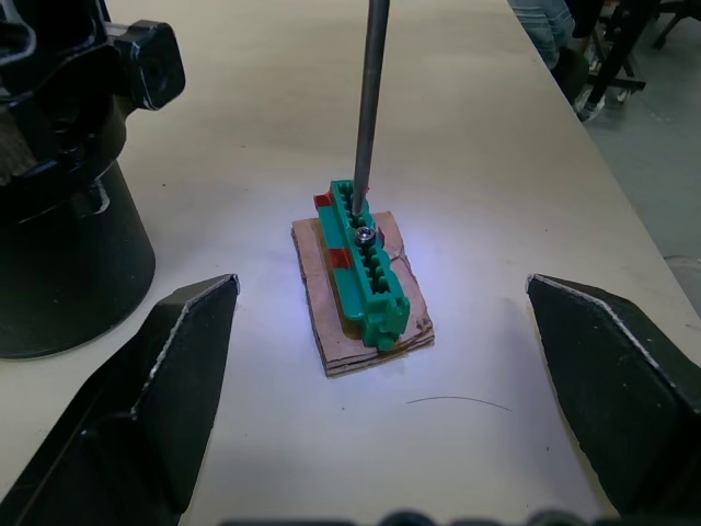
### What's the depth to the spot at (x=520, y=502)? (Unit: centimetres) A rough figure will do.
8 cm or so.

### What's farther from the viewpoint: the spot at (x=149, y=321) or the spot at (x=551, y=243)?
Looks like the spot at (x=551, y=243).

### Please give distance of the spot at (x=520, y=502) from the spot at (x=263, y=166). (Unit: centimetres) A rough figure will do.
About 12 cm, straight-line.

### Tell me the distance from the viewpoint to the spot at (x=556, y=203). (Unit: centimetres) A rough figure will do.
The spot at (x=556, y=203) sits about 14 cm away.

